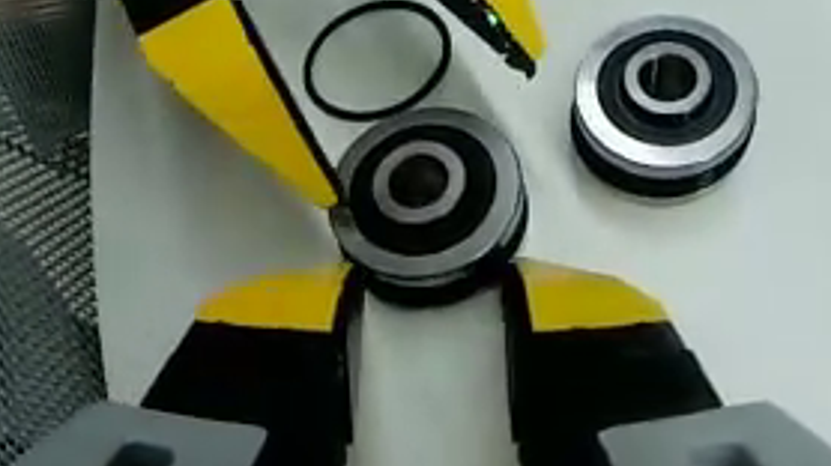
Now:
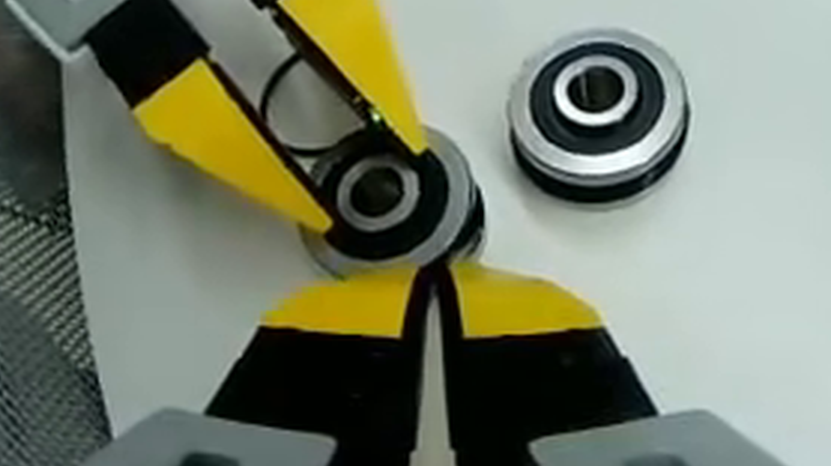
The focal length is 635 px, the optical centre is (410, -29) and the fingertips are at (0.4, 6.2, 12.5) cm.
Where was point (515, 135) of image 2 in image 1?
[577, 117]
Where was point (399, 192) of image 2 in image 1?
[442, 183]
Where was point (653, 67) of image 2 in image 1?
[726, 61]
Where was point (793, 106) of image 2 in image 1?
out of view
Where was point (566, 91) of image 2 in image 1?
[636, 76]
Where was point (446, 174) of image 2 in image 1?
[494, 167]
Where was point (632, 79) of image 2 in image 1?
[705, 71]
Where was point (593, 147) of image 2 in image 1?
[660, 137]
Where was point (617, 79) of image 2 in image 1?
[690, 69]
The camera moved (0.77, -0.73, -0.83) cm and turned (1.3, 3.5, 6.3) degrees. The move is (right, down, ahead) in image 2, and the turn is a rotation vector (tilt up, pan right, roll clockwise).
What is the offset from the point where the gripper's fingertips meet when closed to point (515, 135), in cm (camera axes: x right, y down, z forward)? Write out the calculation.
Same point in image 1: (577, 117)
Lens distortion: too large to triangulate
Depth by eye ≈ 13.9 cm
Right of the camera = (x - centre x) * depth / focal length = (515 - 410) * 13.9 / 635 = 2.3 cm
Down from the camera = (y - centre y) * depth / focal length = (135 - (-29)) * 13.9 / 635 = 3.6 cm
From the fingertips = (right, down, depth) - fingertips = (2.3, 3.6, 13.9) - (0.4, 6.2, 12.5) = (1.9, -2.6, 1.4) cm
Between the fingers? no
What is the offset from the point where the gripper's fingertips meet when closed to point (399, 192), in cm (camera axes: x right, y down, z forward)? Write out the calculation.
Same point in image 1: (442, 183)
Lens distortion: too large to triangulate
Depth by eye ≈ 13.3 cm
Right of the camera ≈ -0.3 cm
Down from the camera ≈ 4.9 cm
From the fingertips = (right, down, depth) - fingertips = (-0.3, 4.9, 13.3) - (0.4, 6.2, 12.5) = (-0.7, -1.3, 0.8) cm
Between the fingers? maybe
